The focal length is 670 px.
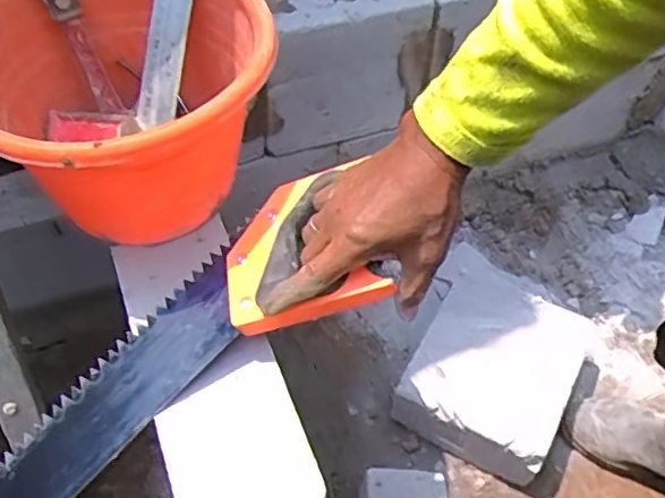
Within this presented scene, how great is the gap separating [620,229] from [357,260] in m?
0.908

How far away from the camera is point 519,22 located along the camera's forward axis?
1.310 feet

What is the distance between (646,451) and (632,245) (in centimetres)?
40.4

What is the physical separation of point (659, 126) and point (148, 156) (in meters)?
1.047

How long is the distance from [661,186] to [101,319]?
97.9 cm

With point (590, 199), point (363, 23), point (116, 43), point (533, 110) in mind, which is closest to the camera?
point (533, 110)

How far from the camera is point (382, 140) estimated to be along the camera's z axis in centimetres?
100.6

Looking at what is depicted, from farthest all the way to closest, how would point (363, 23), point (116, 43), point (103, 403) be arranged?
point (363, 23) > point (116, 43) > point (103, 403)

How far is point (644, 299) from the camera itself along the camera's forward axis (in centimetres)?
111.0

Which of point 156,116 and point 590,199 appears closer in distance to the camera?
point 156,116

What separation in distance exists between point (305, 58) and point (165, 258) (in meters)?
0.365

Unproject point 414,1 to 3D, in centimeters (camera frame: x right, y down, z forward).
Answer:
(10.3, -31.2, 84.6)

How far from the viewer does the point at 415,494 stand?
856 millimetres

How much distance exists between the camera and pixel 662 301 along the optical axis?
110.1cm

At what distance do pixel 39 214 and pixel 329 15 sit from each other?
45.2cm

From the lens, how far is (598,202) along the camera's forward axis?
1243 mm

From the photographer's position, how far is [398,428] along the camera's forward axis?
995 mm

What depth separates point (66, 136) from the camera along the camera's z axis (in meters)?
0.587

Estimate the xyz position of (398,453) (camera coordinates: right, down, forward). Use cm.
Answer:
(9.2, 28.8, 96.6)

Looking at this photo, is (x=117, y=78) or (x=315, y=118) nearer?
(x=117, y=78)

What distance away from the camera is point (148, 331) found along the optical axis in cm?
52.9

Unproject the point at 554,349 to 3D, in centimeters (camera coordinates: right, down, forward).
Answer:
(31.1, 14.0, 96.7)

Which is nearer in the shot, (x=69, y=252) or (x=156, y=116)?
(x=156, y=116)
